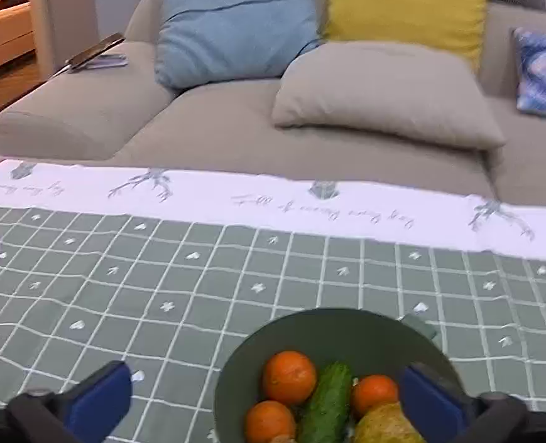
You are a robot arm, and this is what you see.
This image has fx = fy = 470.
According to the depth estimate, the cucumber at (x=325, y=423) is 347 millimeters from the camera.
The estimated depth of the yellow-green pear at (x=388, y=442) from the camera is 311 millimeters.
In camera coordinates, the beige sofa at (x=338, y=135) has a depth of 866 millimeters.
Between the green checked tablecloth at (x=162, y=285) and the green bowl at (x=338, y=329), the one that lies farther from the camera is the green checked tablecloth.
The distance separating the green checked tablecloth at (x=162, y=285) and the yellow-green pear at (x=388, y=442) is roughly 326 millimeters.
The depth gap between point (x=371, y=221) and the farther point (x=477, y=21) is 438 millimeters.
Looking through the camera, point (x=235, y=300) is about 517 millimeters away.
